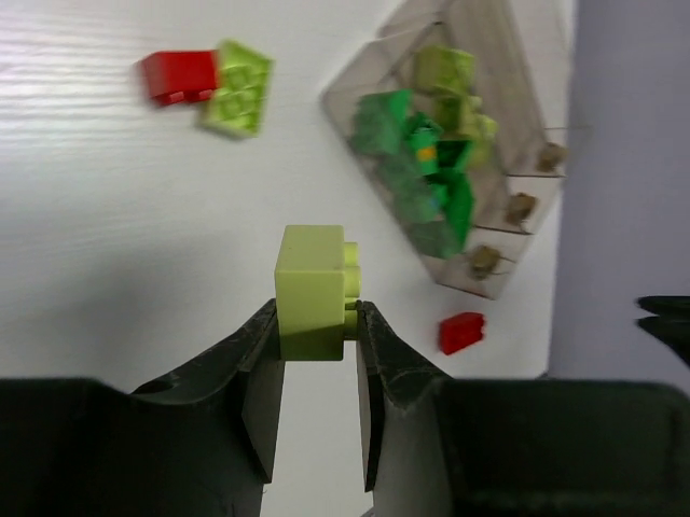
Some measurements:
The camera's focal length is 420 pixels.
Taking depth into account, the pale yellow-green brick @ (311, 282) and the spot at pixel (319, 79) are 22.8 cm apart.
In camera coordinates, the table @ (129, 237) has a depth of 24.1 cm.
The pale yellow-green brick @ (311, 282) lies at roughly 12.1 cm from the camera.
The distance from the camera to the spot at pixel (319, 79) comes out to 30.3 cm.
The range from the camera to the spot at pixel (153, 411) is 4.4 cm.
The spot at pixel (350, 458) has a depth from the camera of 40.2 cm.
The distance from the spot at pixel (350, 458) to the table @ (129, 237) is 29.0 cm.
